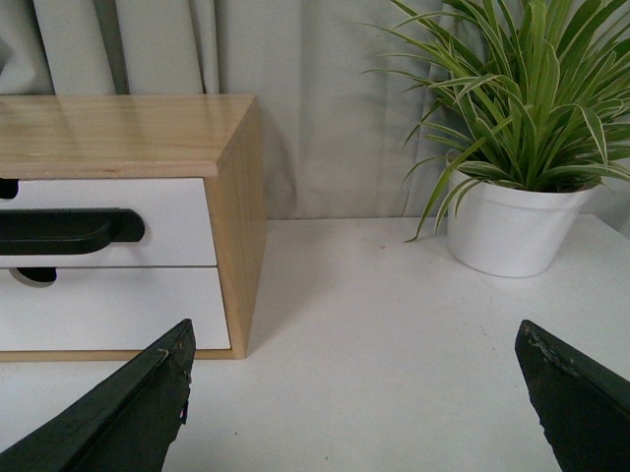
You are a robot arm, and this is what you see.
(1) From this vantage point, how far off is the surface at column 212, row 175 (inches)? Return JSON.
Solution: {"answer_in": 11.3}
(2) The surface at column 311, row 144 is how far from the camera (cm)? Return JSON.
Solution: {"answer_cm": 57.2}
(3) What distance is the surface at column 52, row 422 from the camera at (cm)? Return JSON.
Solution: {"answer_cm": 6.5}
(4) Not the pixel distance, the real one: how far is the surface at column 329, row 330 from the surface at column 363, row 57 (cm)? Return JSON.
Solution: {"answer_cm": 35.5}
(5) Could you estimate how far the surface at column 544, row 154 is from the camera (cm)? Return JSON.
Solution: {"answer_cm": 43.9}
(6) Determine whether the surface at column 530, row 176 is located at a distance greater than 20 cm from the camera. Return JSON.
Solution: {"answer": true}
